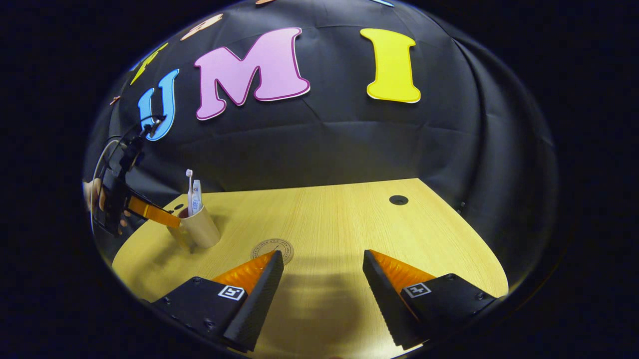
* **range to the spot at (209, 202):** 54 cm
* **closer one (the spot at (405, 204), the spot at (441, 211)):** The spot at (441, 211)
* **the spot at (424, 162) vs the spot at (403, 200) depth delta:** 7 cm
* **the spot at (219, 227) camera range:** 38 cm
* **the spot at (229, 129) distance to camera:** 41 cm
* **Euclidean the spot at (441, 211)–the spot at (405, 204):** 10 cm
